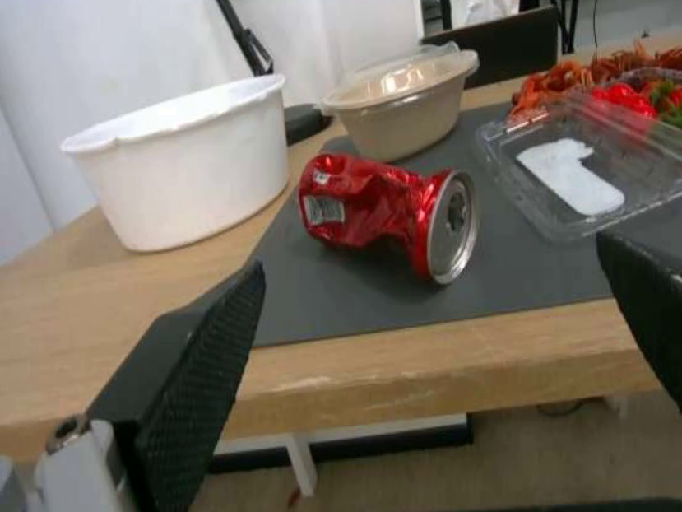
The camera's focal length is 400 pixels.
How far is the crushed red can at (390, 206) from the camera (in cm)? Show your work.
Physical size: about 13.1 cm
Opposite edges: (301, 175), (476, 236)
Size in pixels = sqrt((476 - 301)^2 + (236 - 175)^2) = 185 px
Depth = focal length * physical size / size in pixels = 400 * 13.1 / 185 = 28.3 cm
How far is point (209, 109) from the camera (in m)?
0.527
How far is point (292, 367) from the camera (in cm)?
21.1
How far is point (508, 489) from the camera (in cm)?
97.1
